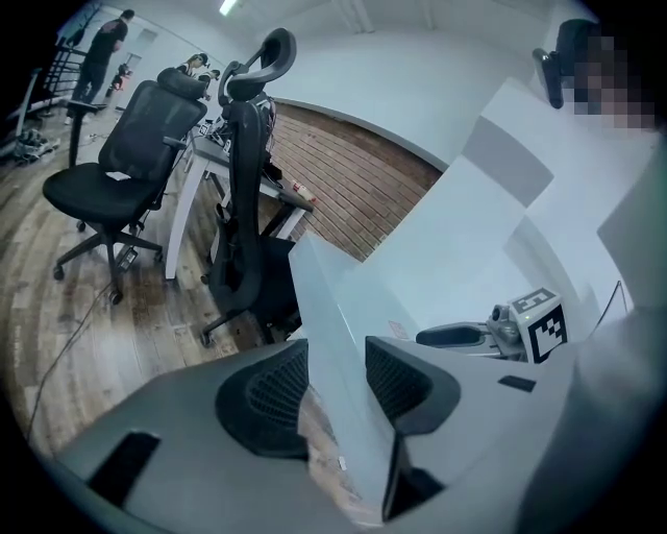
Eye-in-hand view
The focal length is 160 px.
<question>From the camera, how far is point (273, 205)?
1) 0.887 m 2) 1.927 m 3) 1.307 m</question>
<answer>3) 1.307 m</answer>
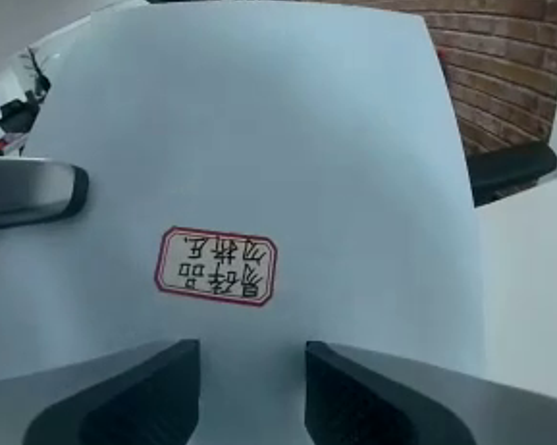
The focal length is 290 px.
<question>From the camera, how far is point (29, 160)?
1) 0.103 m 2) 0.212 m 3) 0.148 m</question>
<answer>1) 0.103 m</answer>
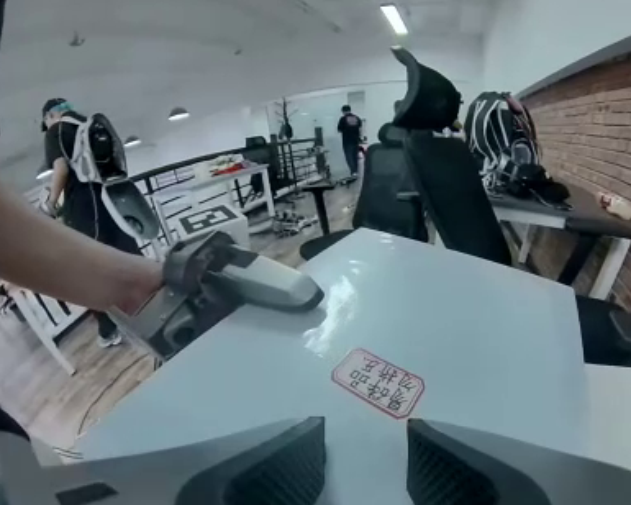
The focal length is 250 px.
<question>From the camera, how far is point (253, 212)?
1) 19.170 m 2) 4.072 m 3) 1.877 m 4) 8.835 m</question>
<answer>2) 4.072 m</answer>
